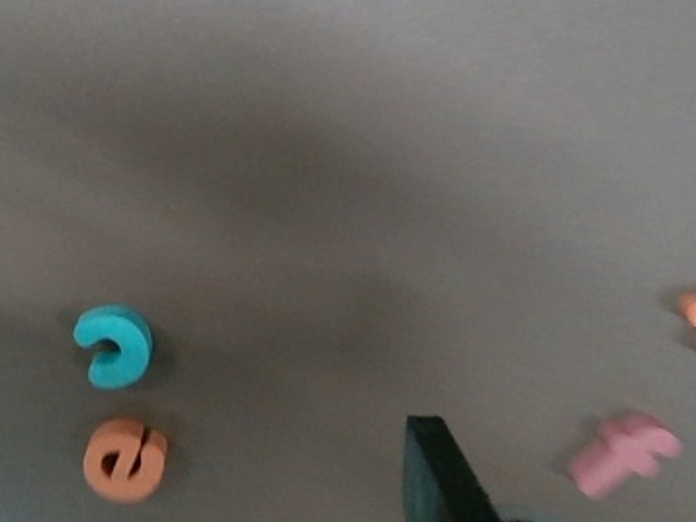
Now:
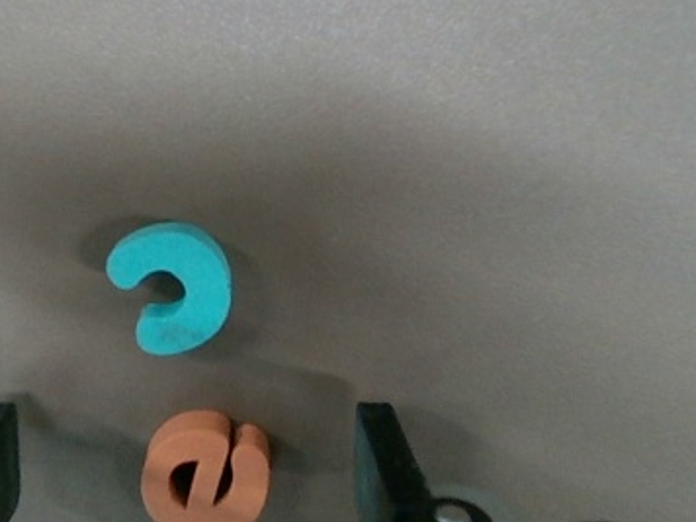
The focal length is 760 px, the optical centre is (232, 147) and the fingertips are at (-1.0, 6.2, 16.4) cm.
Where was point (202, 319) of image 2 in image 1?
[130, 370]
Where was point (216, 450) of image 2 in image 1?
[132, 447]
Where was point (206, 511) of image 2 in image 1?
[123, 482]
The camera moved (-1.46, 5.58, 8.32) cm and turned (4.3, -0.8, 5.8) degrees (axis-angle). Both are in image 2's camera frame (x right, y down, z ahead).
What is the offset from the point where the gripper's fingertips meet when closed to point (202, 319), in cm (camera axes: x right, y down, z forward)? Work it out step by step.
Match in image 1: (130, 370)
Lens distortion: small
Without the rotation = (130, 370) rotated by (-4.3, 0.8, -5.8) degrees = (165, 442)
Shift in y = 442 - 319 = 123 px
Pixels from centre = 442 - 147 = 295 px
Depth = (focal length * move down - pixels from centre * move ahead) / shift = (760 * 5.58 - 295 * 8.32) / 123 = (4240.8 - 2454.4) / 123 = 1786.4 / 123 = 14.5 cm
Right of the camera = (x - centre x) * depth / focal length = (202 - 232) * 14.5 / 760 = -0.6 cm
Down from the camera = (y - centre y) * depth / focal length = (319 - 147) * 14.5 / 760 = 3.3 cm
Offset = (right, down, depth) - fingertips = (-0.6, 3.3, 14.5) - (-1.0, 6.2, 16.4) = (0.4, -2.9, -1.9) cm
Is that point where the fingertips would close? no
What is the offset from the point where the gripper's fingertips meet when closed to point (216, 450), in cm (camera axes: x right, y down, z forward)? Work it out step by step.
Match in image 1: (132, 447)
Lens distortion: small
Without the rotation = (132, 447) rotated by (-4.3, 0.8, -5.8) degrees = (174, 523)
Shift in y = 523 - 450 = 73 px
Pixels from centre = 523 - 147 = 376 px
Depth = (focal length * move down - pixels from centre * move ahead) / shift = (760 * 5.58 - 376 * 8.32) / 73 = (4240.8 - 3128.32) / 73 = 1112.48 / 73 = 15.2 cm
Right of the camera = (x - centre x) * depth / focal length = (216 - 232) * 15.2 / 760 = -0.3 cm
Down from the camera = (y - centre y) * depth / focal length = (450 - 147) * 15.2 / 760 = 6.1 cm
Offset = (right, down, depth) - fingertips = (-0.3, 6.1, 15.2) - (-1.0, 6.2, 16.4) = (0.7, -0.1, -1.2) cm
Is that point where the fingertips would close? yes
